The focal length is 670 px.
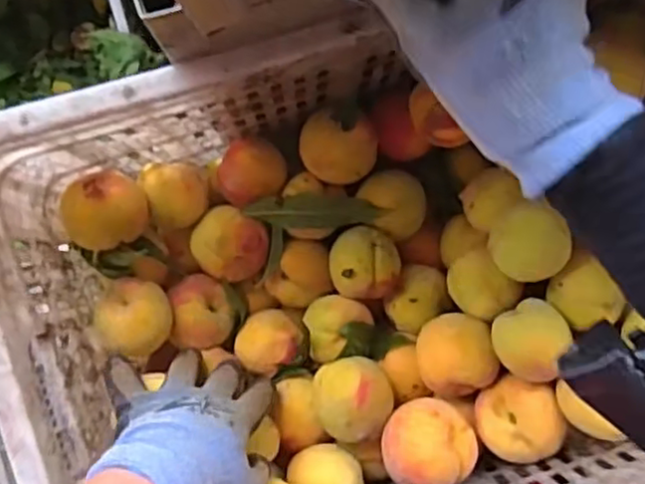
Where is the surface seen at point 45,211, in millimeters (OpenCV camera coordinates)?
(-215, -24, 536)

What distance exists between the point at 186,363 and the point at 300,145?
0.205m

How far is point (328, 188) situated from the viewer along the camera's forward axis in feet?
1.925

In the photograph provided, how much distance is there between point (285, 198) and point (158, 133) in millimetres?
120

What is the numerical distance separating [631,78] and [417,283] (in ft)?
0.770

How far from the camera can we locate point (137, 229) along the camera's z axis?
0.565 metres

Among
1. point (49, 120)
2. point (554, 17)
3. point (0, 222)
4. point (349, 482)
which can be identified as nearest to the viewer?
point (554, 17)

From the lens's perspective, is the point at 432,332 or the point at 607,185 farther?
the point at 432,332

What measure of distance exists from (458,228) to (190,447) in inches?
11.77

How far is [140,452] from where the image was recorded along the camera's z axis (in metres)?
0.391

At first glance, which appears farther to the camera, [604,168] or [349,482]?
[349,482]

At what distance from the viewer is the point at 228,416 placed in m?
0.451

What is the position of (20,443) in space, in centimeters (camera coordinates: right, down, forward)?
(-17.8, 11.9, 40.6)

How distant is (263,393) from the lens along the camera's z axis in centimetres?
51.0

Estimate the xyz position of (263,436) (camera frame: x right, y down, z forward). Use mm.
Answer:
(-44, 145, 503)

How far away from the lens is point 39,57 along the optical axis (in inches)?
52.59

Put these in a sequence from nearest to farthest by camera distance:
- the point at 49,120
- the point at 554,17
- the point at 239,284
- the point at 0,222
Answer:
the point at 554,17
the point at 49,120
the point at 0,222
the point at 239,284

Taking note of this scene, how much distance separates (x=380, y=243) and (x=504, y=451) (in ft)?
0.630

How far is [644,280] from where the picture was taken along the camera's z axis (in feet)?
0.894

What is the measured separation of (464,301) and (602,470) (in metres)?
0.161

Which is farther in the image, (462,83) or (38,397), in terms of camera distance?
(38,397)

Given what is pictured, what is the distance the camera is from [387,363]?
22.13 inches

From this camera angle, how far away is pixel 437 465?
493 mm
